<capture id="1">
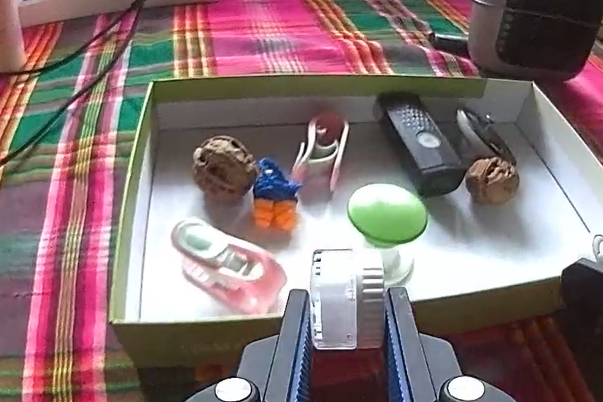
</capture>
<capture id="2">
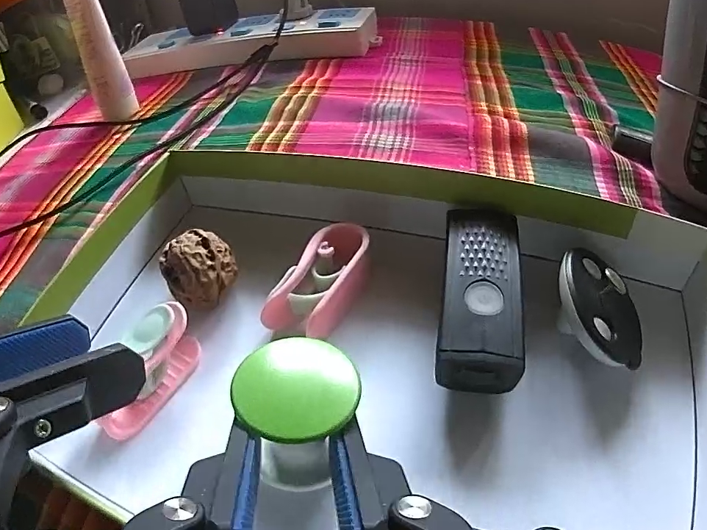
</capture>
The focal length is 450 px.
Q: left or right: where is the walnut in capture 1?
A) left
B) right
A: B
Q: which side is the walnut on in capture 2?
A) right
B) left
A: B
